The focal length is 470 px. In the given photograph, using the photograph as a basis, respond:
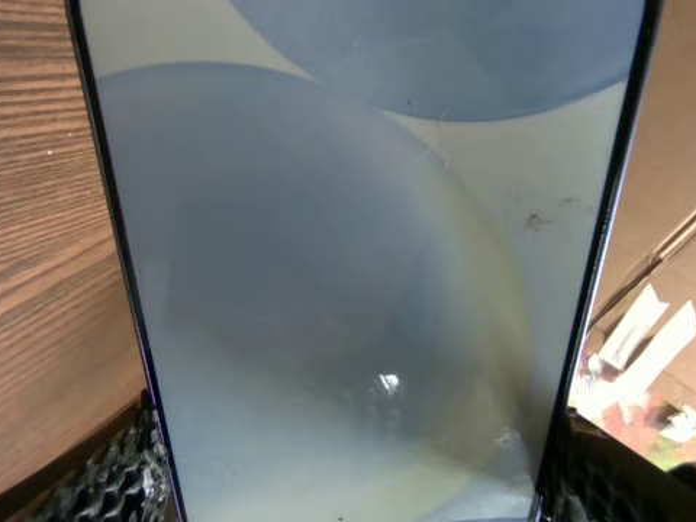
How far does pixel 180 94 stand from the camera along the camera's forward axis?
6.5cm

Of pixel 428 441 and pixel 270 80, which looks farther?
pixel 428 441

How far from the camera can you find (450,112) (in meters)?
0.064

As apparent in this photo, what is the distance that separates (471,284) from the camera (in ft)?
0.246

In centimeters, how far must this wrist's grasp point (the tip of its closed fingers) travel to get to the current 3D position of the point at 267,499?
2.4

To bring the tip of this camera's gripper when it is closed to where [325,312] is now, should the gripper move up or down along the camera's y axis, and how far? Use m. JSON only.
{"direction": "up", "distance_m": 0.025}

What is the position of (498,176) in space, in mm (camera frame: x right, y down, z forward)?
(22, -12, 67)

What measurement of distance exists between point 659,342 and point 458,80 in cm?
98.8

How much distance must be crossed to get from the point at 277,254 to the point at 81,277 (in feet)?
0.604

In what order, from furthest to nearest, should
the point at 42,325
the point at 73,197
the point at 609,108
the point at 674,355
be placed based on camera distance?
the point at 674,355 > the point at 42,325 > the point at 73,197 > the point at 609,108

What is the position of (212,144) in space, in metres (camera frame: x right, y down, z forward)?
(-0.019, -0.017, 0.068)

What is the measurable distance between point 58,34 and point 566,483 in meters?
0.174

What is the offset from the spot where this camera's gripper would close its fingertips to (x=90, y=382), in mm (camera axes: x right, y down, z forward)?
(-159, 40, 195)

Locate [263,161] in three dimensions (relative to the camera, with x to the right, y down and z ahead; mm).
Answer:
(-12, -14, 69)

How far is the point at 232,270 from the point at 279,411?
29mm

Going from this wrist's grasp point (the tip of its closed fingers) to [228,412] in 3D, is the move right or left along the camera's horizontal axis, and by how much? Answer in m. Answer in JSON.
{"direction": "left", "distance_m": 0.024}

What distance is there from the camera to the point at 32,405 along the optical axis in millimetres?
251

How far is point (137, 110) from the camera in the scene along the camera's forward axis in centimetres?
6.7

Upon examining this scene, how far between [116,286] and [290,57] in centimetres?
22.3

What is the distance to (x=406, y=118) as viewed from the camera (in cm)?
6.5

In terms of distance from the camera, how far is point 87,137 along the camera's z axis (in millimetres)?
173

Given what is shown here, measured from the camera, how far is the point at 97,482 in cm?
7.0

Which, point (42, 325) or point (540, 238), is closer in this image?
point (540, 238)

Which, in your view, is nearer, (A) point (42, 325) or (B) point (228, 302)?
(B) point (228, 302)

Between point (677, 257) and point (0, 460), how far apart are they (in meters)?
0.925

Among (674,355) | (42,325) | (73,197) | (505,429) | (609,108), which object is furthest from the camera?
(674,355)

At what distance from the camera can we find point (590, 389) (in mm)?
954
